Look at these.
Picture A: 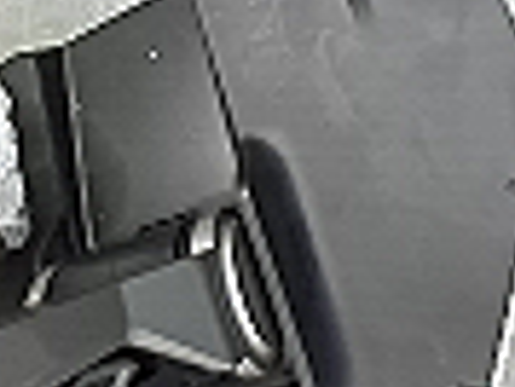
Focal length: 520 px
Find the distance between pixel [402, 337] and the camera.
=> 38.5 centimetres, roughly.
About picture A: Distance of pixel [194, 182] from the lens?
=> That's 48.8 centimetres.
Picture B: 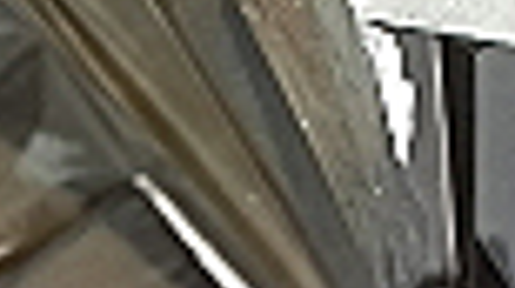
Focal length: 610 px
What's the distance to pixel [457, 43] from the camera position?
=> I'd say 61.7 centimetres.
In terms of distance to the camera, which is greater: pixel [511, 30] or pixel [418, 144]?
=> Pixel [511, 30] is the farther one.
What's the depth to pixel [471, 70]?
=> I'd say 60.3 centimetres.
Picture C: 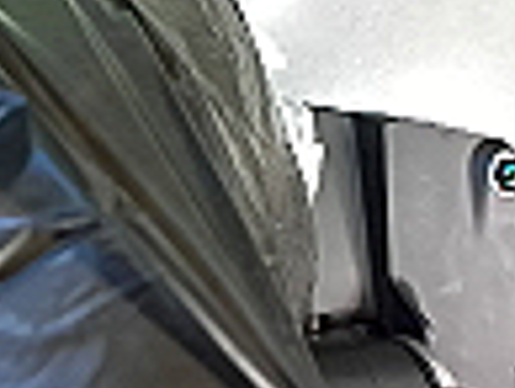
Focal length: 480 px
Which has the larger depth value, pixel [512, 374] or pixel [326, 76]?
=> Pixel [326, 76].
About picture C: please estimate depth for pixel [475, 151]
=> 63.0 centimetres, roughly.
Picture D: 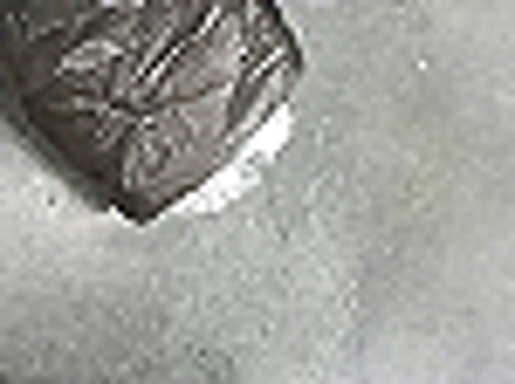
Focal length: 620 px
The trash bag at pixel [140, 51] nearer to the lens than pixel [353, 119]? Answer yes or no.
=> Yes.
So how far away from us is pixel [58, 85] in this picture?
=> Maybe 61.8 centimetres.
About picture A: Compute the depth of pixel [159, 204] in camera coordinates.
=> Pixel [159, 204] sits about 50.2 centimetres away.
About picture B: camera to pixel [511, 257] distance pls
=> 59.4 centimetres or so.
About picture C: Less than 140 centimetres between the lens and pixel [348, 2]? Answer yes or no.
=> Yes.
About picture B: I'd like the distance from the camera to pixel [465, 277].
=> I'd estimate 59.1 centimetres.
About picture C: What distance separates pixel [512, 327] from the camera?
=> It's roughly 62.7 centimetres from the lens.
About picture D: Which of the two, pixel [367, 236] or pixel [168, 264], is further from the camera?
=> Pixel [367, 236] is the farther one.
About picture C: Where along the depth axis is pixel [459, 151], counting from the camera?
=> Maybe 62.0 centimetres.
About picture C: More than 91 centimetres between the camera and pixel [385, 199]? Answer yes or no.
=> No.
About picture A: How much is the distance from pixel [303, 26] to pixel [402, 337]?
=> Around 25.4 centimetres.
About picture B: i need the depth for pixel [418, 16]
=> Looks like 91.0 centimetres.
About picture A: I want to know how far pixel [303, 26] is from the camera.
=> 43.1 centimetres or so.
